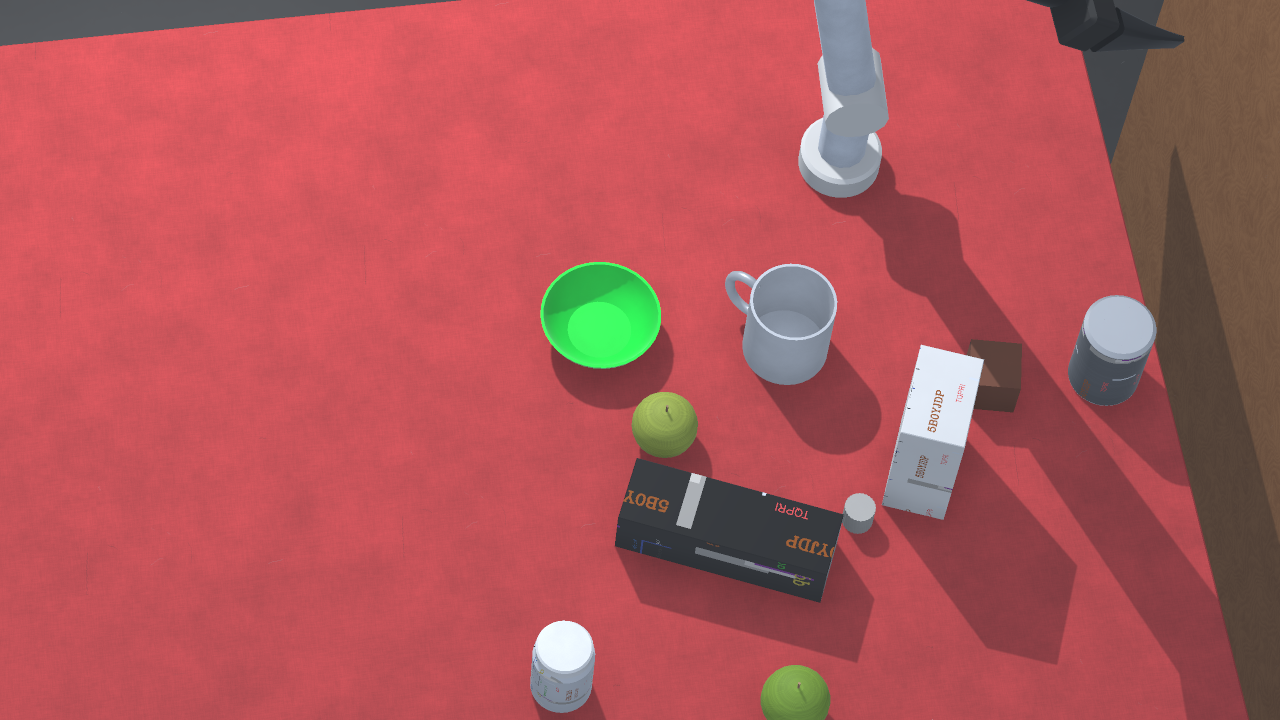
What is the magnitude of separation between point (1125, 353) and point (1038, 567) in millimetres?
233

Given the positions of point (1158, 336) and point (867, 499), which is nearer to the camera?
point (867, 499)

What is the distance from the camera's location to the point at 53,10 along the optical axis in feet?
15.671

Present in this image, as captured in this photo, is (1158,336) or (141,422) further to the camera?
(1158,336)

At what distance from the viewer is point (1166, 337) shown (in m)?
4.438

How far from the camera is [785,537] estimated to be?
12.075 feet

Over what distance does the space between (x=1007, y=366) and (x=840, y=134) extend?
29.5 centimetres

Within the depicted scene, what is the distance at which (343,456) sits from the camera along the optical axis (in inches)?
148.42

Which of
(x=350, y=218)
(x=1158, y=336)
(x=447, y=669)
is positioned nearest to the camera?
(x=447, y=669)

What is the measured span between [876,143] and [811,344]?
28.4 centimetres

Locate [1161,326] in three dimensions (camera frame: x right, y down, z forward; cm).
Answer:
(62.4, -4.0, 445.5)

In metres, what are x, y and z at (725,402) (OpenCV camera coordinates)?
(0.088, 0.044, 3.824)

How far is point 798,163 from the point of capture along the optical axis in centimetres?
395.9

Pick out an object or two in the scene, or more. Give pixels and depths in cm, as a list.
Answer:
- can [1111, 350]: 375.2 cm
- jar [562, 667]: 356.7 cm

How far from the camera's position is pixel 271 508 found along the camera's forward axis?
373.8 cm

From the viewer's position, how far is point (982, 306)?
3894mm

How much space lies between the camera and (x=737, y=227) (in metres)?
3.923

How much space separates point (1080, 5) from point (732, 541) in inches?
24.60
